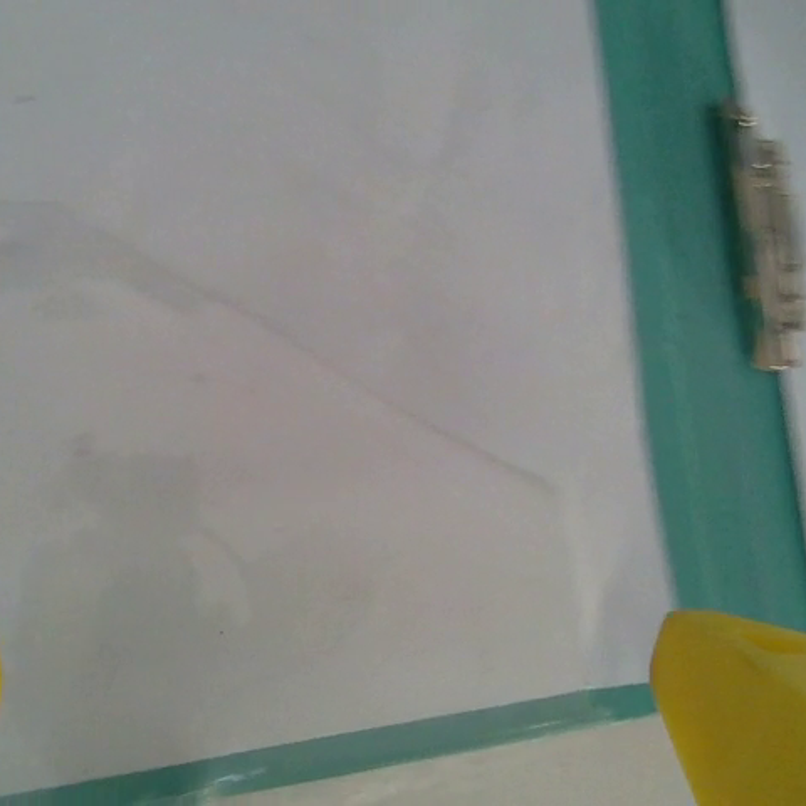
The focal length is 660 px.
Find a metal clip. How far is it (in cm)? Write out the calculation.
Position in the image: (774, 289)
Endpoints: (755, 120), (785, 368)
Size in pixels = sqrt((785 - 755)**2 + (368 - 120)**2) = 250 px
Physical size ~ 9.3 cm
Distance from the camera = focal length * physical size / size in pixels = 660 * 9.3 / 250 = 24.6 cm
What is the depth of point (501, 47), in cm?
22.0
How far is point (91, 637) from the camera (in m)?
0.170
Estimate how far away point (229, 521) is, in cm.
18.2
